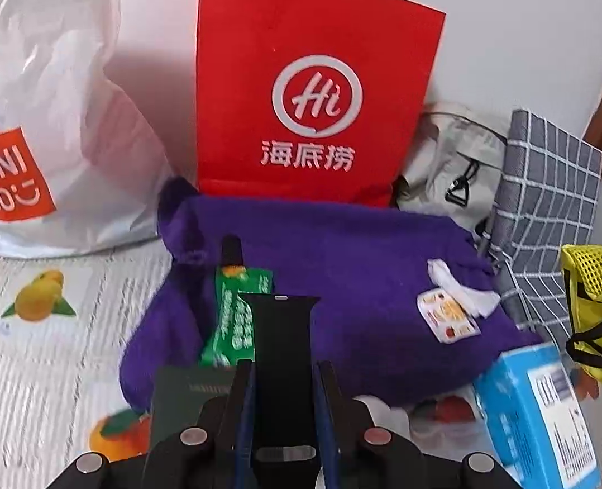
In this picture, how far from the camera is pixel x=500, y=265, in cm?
37.3cm.
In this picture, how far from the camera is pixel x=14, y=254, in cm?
28.3cm.
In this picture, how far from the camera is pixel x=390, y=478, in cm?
5.9cm.
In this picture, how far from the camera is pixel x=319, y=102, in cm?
31.0cm.
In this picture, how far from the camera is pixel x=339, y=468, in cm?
6.7cm.
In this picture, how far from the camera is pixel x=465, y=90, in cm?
44.2cm.
